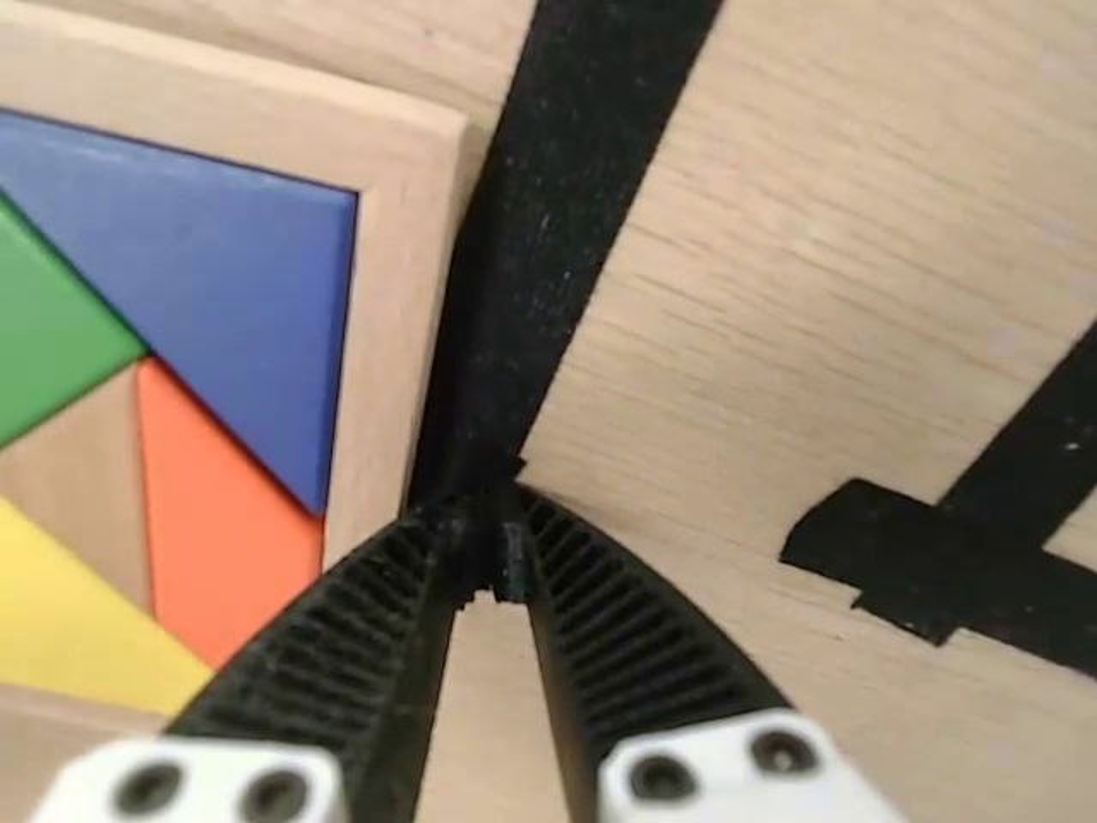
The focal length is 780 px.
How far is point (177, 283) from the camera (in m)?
0.093
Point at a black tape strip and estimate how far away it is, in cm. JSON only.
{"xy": [604, 67], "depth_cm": 8.7}
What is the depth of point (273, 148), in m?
0.084
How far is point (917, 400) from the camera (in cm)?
10.7
